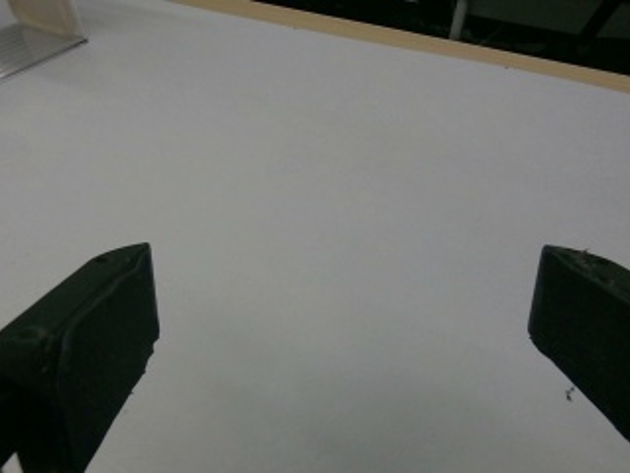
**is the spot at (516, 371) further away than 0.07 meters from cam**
yes

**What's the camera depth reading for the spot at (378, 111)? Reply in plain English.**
Measured from the camera, the spot at (378, 111) is 0.313 meters away.

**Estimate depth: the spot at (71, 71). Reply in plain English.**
As far as I can tell, the spot at (71, 71) is 0.350 meters from the camera.

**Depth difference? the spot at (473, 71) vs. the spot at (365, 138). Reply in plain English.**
The spot at (473, 71) is more remote from the camera than the spot at (365, 138) by 0.066 meters.

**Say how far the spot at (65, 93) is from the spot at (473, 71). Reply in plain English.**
Straight-line distance, the spot at (65, 93) to the spot at (473, 71): 0.328 meters.

